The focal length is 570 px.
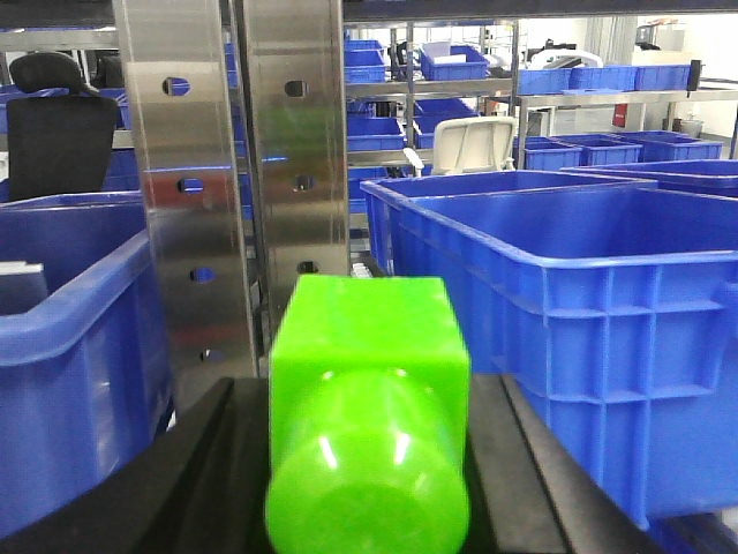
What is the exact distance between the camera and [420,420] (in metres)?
0.08

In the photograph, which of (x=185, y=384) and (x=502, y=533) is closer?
(x=502, y=533)

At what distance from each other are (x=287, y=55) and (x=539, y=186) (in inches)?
32.96

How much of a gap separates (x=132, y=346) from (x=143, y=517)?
27.0cm

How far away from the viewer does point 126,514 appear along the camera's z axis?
0.07m

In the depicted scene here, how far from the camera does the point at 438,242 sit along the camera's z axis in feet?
1.45

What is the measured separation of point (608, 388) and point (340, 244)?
0.17 meters

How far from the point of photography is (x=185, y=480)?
0.08 meters

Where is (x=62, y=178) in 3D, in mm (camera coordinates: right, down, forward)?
(-982, -244, 1939)

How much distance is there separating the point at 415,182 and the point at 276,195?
0.81 m

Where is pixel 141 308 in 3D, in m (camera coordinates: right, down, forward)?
(-0.115, 0.031, 0.309)

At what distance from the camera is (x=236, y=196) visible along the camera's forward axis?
0.976 ft

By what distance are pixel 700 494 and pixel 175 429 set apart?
0.36 m

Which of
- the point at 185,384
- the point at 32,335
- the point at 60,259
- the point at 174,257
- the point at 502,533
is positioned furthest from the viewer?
the point at 60,259

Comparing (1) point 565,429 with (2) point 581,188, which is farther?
(2) point 581,188

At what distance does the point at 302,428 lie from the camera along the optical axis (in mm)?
81

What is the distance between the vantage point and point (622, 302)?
0.31m

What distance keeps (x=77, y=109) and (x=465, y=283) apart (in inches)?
72.76

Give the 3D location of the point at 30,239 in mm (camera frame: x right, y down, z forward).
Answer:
(-361, -13, 642)

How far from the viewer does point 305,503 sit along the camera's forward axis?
0.250 ft

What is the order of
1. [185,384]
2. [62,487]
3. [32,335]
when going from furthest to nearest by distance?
[185,384]
[62,487]
[32,335]

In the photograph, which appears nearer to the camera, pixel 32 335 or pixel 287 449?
pixel 287 449

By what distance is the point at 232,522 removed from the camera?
0.275 feet
